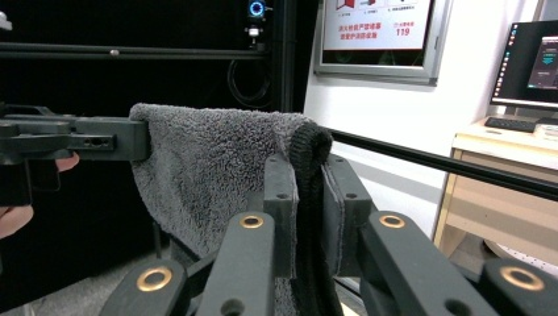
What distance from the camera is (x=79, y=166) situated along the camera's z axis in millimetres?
1071

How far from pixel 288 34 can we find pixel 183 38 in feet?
1.522

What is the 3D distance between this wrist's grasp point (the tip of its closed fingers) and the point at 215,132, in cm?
5.1

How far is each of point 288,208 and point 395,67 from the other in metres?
1.313

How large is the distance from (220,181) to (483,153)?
1.225 metres

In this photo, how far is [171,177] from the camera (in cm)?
17.5

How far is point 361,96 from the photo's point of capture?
139.7 centimetres

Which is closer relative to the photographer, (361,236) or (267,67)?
(361,236)

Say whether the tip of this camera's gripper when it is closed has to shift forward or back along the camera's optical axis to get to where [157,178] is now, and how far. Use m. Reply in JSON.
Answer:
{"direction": "forward", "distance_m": 0.075}

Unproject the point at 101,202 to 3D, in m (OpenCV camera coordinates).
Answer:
(-0.726, 0.182, 1.169)

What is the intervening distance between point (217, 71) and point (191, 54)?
7.90 inches

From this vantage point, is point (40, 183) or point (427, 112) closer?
point (40, 183)

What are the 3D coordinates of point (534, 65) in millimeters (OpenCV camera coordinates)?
(1108, -400, 1228)

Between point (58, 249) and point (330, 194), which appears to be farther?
point (58, 249)

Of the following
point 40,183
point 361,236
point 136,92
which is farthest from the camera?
point 136,92

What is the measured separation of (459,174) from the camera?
2.871ft

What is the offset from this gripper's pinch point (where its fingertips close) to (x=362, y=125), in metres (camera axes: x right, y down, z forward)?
(0.408, -0.165, 1.305)

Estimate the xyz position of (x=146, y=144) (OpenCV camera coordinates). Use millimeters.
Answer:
(-83, -9, 181)

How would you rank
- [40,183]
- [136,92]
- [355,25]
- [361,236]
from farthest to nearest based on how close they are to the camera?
[355,25]
[136,92]
[40,183]
[361,236]

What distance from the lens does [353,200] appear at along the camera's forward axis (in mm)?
77

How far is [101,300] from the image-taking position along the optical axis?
1250mm

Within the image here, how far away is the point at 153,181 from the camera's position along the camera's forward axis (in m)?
0.191

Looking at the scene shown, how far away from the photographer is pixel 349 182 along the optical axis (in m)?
0.087

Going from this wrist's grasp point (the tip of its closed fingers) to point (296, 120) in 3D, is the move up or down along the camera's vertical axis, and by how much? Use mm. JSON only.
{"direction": "up", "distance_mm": 19}

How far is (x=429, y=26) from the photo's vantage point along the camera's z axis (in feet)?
3.602

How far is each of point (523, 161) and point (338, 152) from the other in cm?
78.4

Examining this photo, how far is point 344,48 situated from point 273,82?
0.387 metres
